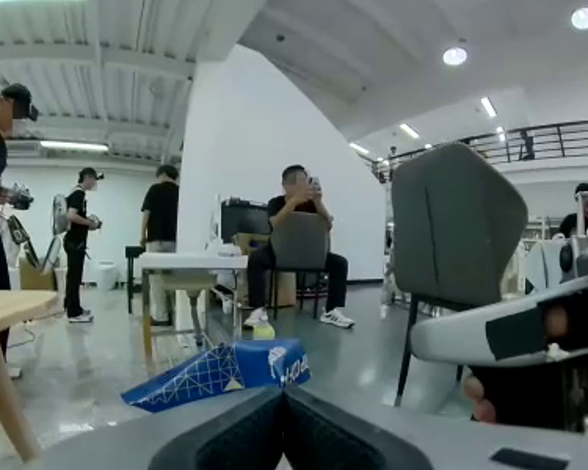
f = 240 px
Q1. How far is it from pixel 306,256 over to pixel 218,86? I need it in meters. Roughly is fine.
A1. 1.76

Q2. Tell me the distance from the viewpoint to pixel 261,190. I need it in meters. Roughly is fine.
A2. 2.90

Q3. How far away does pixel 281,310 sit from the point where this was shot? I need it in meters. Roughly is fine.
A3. 2.05

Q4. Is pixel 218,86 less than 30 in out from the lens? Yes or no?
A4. no

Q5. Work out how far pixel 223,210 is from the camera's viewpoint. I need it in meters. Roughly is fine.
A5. 2.23

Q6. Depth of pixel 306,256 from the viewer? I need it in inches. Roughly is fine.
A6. 68

